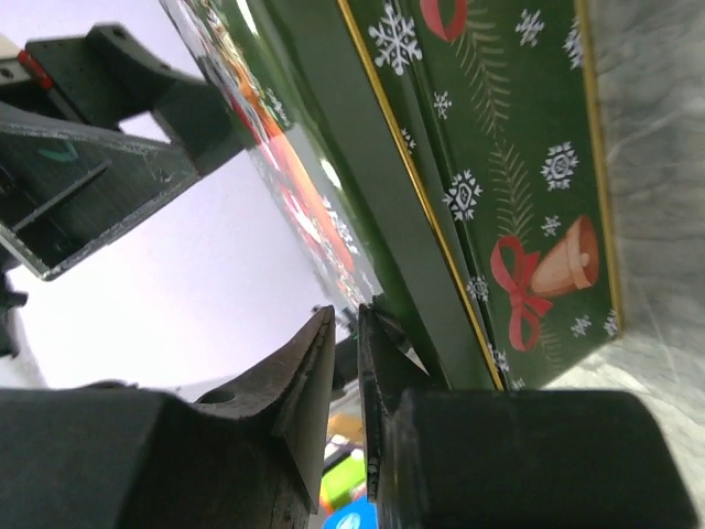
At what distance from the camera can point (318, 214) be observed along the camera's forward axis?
0.133 meters

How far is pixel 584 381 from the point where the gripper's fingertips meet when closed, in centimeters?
9.9

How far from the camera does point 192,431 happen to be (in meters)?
0.044

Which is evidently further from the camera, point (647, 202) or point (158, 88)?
point (158, 88)

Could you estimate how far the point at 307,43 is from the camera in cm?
7.6

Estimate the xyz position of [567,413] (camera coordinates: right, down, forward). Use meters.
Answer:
(0.016, 0.011, 0.032)

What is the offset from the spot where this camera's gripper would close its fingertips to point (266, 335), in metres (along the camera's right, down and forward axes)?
(-0.198, 0.138, 0.777)

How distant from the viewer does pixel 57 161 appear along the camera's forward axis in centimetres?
17.0

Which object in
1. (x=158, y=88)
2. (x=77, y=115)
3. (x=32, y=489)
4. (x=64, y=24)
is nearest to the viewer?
(x=32, y=489)

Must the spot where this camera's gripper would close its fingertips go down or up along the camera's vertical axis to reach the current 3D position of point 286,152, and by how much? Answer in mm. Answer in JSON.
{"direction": "up", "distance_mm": 49}

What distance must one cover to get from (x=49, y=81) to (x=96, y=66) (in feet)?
0.107

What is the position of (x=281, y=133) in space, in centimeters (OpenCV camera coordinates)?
(-2.1, -3.3, 11.2)

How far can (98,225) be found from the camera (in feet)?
0.598

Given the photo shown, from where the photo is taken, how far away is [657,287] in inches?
4.41

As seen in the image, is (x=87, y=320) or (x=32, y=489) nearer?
(x=32, y=489)

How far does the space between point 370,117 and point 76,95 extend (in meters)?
0.214

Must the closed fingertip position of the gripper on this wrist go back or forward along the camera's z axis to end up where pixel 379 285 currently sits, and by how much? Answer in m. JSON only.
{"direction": "back", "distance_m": 0.040}

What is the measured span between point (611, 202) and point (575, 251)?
1.5cm

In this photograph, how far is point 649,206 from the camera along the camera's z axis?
0.102 meters

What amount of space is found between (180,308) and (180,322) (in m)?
0.030

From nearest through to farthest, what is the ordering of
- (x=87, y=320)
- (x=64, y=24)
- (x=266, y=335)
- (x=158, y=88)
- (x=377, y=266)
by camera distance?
(x=377, y=266), (x=158, y=88), (x=64, y=24), (x=87, y=320), (x=266, y=335)

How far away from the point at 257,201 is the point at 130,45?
604mm

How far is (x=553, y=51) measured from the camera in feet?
0.301

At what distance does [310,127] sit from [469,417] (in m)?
0.066

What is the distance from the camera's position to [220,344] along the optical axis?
0.898m

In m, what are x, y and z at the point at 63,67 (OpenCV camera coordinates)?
(-0.156, -0.102, 0.224)

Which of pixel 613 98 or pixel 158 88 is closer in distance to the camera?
pixel 613 98
